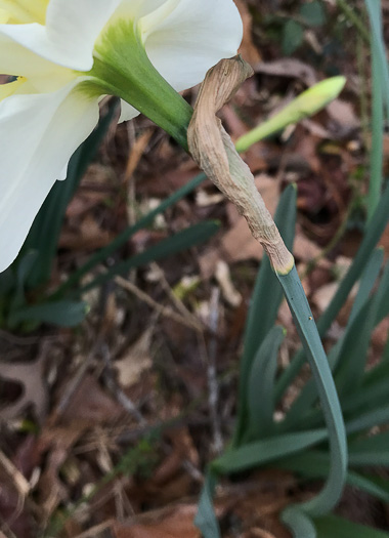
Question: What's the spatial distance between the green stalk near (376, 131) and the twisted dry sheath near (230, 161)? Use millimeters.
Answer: Approximately 153mm.

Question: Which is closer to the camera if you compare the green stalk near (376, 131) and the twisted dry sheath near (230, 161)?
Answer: The twisted dry sheath is in front.

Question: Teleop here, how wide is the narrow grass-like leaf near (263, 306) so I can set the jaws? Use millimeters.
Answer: 12mm, roughly.

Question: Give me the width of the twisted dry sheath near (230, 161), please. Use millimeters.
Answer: Around 10mm, I'd say.

